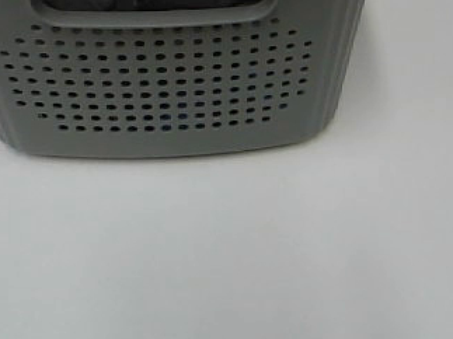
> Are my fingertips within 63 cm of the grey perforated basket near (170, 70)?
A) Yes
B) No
A
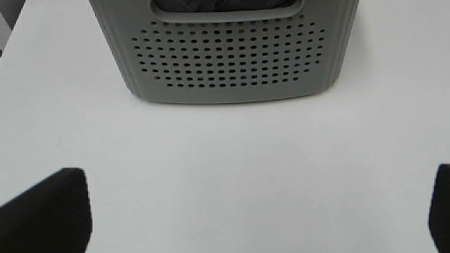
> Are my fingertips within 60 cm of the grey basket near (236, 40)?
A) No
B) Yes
B
